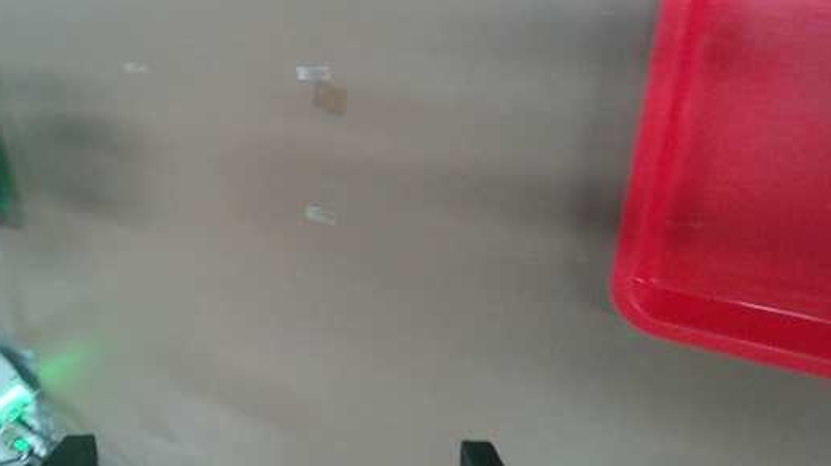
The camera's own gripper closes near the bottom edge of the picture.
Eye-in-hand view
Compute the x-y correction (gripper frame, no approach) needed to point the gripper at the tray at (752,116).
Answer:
27.0 cm right, 10.3 cm up
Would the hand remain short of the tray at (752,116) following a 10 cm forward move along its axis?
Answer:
Yes
